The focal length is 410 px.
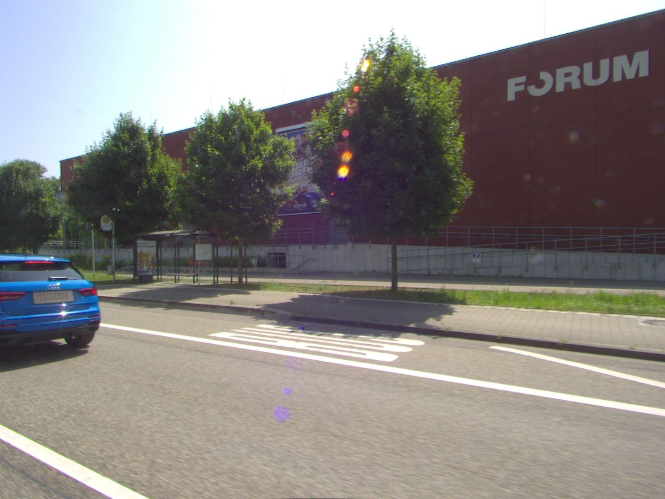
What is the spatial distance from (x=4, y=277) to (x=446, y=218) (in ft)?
36.9

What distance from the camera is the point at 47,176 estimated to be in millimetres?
30795

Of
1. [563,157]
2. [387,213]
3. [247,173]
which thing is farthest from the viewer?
[563,157]

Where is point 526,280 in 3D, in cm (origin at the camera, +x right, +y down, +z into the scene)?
(862, 135, 1860)

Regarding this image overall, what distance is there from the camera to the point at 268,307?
37.6 ft

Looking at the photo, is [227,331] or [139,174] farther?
[139,174]

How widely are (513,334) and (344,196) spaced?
6700 mm

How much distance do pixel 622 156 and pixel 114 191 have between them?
25429mm

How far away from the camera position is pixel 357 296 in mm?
13771

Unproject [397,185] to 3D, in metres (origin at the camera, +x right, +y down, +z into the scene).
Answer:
(1.95, -1.83, 12.35)

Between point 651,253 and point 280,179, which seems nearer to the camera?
point 280,179

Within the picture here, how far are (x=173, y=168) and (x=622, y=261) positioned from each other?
22.4m

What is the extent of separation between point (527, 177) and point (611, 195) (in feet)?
12.8

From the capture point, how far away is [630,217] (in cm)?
2054

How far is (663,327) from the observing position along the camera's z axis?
27.3ft

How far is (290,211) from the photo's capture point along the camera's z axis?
3080 centimetres

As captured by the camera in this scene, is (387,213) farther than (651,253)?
No

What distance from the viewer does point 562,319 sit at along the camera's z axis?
30.5 feet

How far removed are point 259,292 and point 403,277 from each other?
887 cm

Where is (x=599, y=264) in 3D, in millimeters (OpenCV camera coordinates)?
(12482, 686, 19724)

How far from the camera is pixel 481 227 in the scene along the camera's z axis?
2392 centimetres

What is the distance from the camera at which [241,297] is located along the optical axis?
13590mm

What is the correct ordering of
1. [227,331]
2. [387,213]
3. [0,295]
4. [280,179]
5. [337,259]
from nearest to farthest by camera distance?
[0,295] < [227,331] < [387,213] < [280,179] < [337,259]
